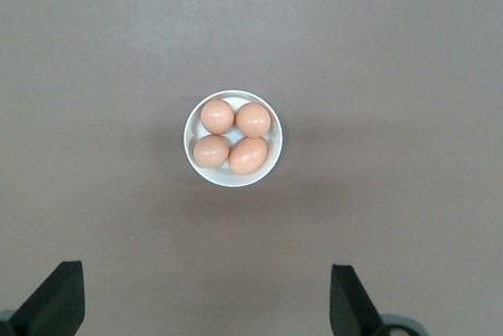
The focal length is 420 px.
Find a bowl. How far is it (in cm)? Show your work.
Location: (222, 175)
Edges: (184, 138), (281, 138)
Size in pixels = 281 - 184 = 97 px
Actual size: about 12.1 cm
Depth = focal length * actual size / size in pixels = 420 * 12.1 / 97 = 52.4 cm
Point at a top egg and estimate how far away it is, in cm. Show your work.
Location: (217, 113)
Edges: (205, 104), (229, 128)
Size in pixels = sqrt((229 - 205)^2 + (128 - 104)^2) = 34 px
Actual size: about 4.2 cm
Depth = focal length * actual size / size in pixels = 420 * 4.2 / 34 = 51.9 cm
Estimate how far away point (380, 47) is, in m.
0.546
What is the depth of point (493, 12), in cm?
54.2
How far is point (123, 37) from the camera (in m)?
0.537
